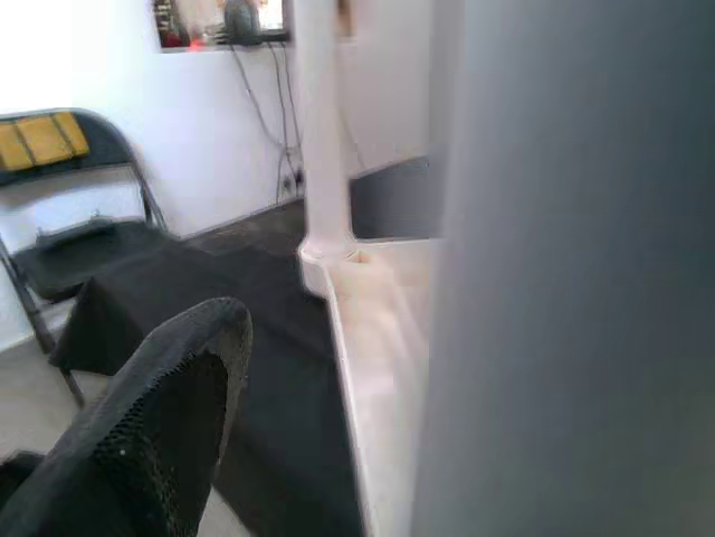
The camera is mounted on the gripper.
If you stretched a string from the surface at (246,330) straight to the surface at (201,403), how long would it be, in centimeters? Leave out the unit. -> 2.0
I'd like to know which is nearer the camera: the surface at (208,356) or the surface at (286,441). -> surface at (208,356)
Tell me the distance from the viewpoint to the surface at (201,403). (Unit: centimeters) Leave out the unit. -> 7.6
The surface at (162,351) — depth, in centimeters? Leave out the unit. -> 7.3
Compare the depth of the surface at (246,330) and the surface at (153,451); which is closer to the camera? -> surface at (153,451)
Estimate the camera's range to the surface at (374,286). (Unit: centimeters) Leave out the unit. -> 36.3
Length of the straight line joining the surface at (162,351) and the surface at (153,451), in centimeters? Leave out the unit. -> 1.6
